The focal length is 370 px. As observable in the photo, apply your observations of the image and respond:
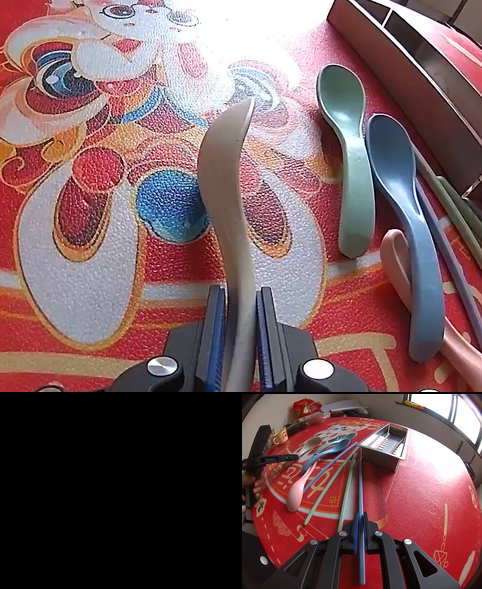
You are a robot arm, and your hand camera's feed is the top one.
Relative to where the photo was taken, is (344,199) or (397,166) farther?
(397,166)

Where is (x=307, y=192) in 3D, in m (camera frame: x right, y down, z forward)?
(0.033, -0.002, 0.184)

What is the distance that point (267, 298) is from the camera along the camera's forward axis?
0.11 meters

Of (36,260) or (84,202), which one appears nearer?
(36,260)

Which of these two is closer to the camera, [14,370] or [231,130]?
[14,370]

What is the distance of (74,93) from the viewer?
0.18m

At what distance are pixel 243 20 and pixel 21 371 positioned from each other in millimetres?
310

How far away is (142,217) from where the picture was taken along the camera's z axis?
0.480 feet

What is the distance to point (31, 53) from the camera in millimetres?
195

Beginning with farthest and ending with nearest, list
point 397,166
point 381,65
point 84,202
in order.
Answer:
1. point 381,65
2. point 397,166
3. point 84,202

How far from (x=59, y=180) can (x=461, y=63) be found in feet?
1.99

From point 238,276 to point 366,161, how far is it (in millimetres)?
99

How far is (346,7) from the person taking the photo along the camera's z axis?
34.7 centimetres

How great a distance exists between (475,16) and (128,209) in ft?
6.59

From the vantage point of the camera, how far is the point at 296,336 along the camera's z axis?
9.4 centimetres

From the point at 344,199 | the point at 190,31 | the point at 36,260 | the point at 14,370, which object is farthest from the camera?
the point at 190,31

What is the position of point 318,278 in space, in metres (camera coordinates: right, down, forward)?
(0.033, 0.035, 0.152)

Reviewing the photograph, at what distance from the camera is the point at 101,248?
0.13 m

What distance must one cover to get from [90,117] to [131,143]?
0.03 metres

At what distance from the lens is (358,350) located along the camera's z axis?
0.442 ft

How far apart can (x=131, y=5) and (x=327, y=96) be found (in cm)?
17.9

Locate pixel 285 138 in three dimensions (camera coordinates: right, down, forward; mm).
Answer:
(26, -33, 209)

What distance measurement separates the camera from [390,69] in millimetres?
294
